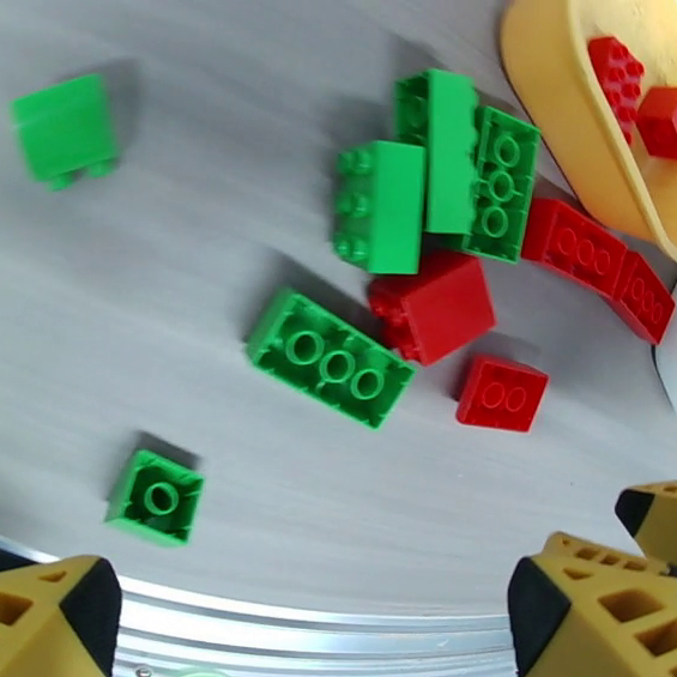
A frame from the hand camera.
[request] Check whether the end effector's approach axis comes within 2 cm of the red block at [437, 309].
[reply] nope
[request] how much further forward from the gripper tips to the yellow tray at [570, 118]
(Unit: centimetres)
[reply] The yellow tray at [570, 118]: 14.5 cm.
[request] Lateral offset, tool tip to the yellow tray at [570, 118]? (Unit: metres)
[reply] Probably 0.116 m right.
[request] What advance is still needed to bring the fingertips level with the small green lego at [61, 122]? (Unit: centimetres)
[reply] About 10.0 cm, forward only.
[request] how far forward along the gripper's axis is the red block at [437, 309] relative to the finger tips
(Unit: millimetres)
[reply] Around 121 mm to go.
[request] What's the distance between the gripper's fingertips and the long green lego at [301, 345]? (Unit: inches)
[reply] It's 4.7 in.
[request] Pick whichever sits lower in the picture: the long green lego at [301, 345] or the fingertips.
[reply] In the picture, the fingertips appear lower than the long green lego at [301, 345].
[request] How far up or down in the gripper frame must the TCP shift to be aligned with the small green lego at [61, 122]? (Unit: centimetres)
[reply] You'd move 8.7 cm up.
